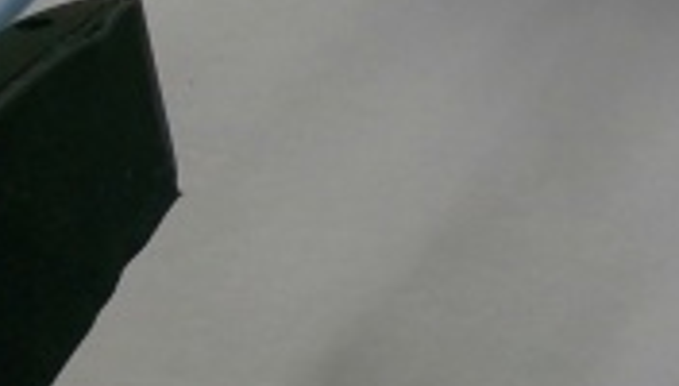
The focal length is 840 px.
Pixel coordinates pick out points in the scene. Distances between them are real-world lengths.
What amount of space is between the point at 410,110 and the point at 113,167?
4.02 inches

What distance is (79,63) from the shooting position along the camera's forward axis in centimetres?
8.1

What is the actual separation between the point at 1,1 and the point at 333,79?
0.240 feet

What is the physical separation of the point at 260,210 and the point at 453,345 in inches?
1.81

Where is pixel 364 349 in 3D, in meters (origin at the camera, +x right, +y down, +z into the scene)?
(0.005, 0.028, 0.158)

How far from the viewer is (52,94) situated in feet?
0.253

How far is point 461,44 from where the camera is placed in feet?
0.612

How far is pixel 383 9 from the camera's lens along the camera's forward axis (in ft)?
0.629

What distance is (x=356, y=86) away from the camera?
0.183 metres

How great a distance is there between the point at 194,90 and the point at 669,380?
112mm

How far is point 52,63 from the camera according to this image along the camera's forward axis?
77 mm

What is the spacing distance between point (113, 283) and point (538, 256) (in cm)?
9.8

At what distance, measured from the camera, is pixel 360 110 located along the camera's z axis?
0.180m

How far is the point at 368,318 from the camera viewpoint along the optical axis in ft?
0.526

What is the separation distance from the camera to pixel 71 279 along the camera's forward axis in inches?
3.17

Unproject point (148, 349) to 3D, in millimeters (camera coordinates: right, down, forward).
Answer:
(-32, 27, 160)

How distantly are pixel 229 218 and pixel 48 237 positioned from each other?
0.094 meters

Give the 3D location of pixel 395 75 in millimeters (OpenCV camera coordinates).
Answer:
(13, -26, 184)
